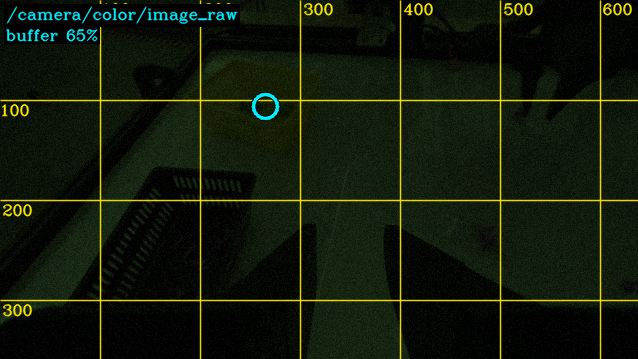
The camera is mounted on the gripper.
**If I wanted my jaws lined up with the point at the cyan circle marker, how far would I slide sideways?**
About 9cm to the left, I think.

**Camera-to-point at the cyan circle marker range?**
It's 48cm away.

